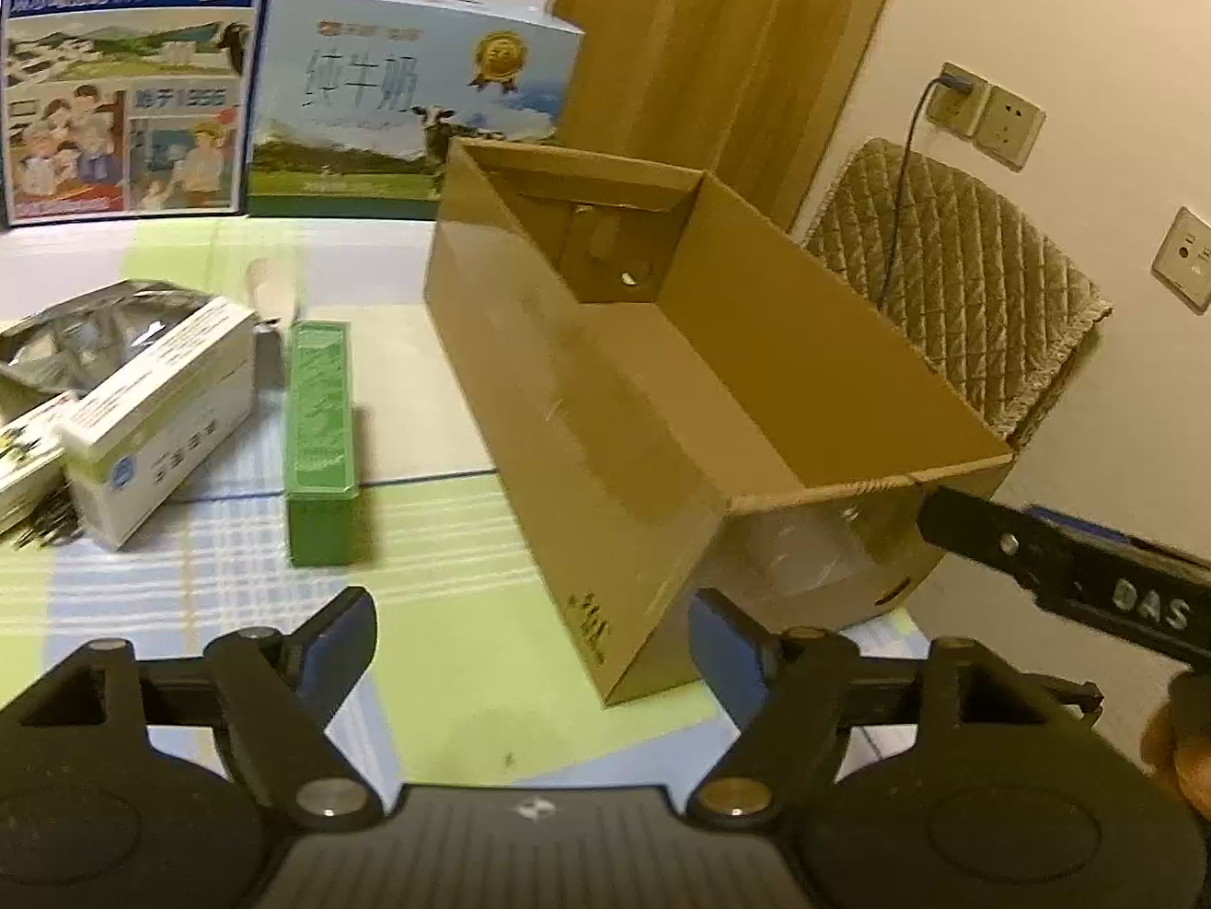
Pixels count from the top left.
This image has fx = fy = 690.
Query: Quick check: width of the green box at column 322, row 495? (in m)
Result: 0.030 metres.
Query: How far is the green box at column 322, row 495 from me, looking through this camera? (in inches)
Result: 10.7 inches.
